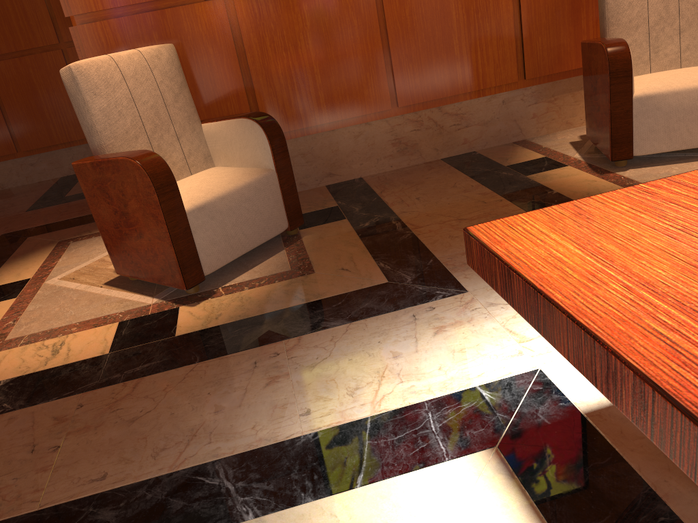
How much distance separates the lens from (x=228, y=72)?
3.27 metres

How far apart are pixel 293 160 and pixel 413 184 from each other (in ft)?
2.39

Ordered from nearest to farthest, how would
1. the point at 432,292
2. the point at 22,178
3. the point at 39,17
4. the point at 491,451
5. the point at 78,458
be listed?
1. the point at 491,451
2. the point at 78,458
3. the point at 432,292
4. the point at 39,17
5. the point at 22,178

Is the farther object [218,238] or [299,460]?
[218,238]

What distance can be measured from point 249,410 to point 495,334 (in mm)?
752

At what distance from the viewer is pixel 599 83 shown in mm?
2990

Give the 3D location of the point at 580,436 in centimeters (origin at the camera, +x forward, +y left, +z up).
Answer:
(137, -52, -45)

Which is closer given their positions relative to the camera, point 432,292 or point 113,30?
point 432,292

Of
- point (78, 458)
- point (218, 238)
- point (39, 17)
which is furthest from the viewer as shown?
point (39, 17)

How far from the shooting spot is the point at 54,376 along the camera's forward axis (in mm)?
2055

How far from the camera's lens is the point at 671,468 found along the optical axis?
1237mm

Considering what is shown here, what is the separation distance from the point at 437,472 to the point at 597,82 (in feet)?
7.79

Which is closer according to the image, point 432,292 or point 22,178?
point 432,292

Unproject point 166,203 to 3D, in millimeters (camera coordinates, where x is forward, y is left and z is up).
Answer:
(2304, 695, 130)

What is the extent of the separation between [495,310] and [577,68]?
2.32m

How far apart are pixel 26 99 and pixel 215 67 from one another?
8.99 feet

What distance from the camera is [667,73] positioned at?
9.70ft

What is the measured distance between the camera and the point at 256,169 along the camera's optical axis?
2758mm

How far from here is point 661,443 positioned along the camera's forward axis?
70 centimetres

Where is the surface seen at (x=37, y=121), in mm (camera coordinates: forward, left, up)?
(5172, 2664, 993)

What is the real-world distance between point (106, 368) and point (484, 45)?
8.77 feet

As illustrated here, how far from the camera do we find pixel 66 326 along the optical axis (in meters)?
2.41

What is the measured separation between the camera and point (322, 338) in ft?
6.46
